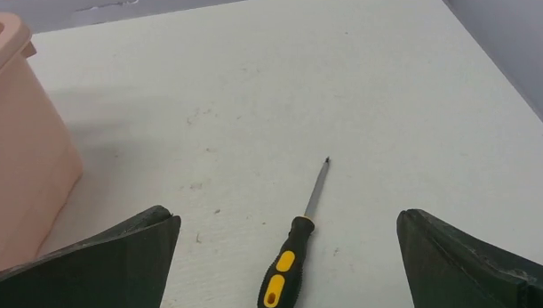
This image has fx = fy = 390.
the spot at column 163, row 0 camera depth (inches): 23
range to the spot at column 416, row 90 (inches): 16
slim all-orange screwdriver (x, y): No slim all-orange screwdriver in view
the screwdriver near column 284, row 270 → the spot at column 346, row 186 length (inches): 4
